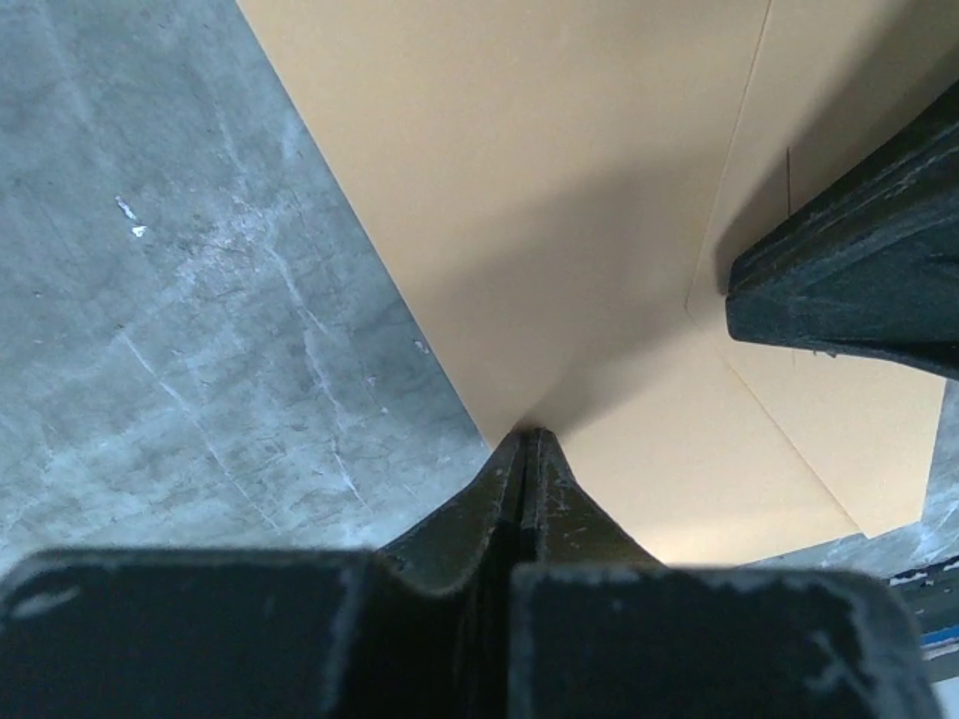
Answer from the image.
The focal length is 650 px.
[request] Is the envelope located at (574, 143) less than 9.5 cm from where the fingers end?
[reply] Yes.
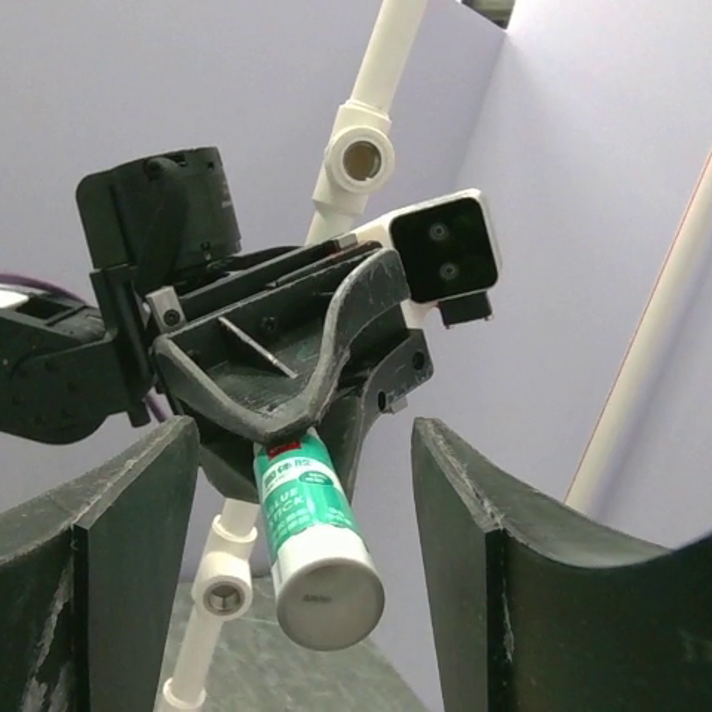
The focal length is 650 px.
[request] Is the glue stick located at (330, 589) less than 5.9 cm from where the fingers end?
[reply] Yes.
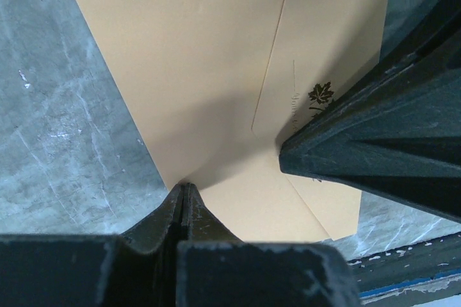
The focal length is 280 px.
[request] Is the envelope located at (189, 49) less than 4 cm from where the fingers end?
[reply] No.
